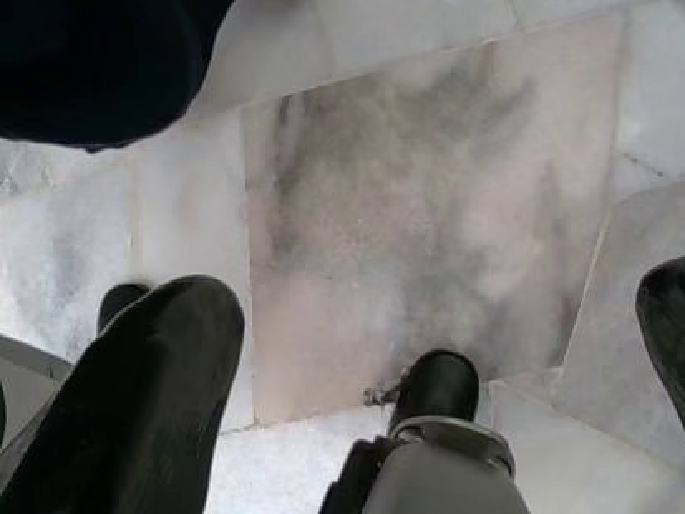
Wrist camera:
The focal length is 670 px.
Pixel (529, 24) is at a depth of 602 millimeters.
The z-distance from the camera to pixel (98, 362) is 71 millimeters.
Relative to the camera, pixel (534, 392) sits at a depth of 599 millimeters.
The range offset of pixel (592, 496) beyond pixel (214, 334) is 499 millimeters.
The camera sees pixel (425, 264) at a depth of 612 millimeters.
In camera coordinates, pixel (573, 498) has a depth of 595 millimeters.
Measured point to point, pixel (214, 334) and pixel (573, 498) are 586 millimeters apart.
